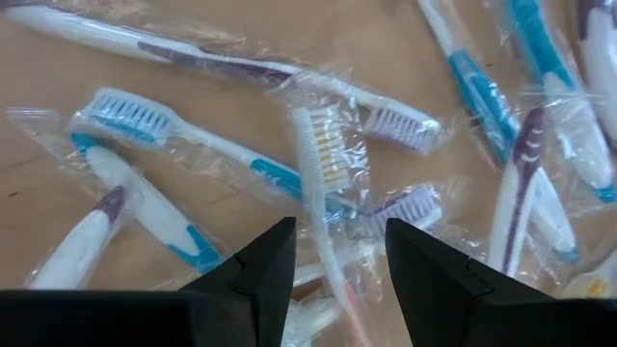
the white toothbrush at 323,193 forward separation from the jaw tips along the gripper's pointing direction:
8 millimeters.
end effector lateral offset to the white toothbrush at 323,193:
6 millimeters to the left.
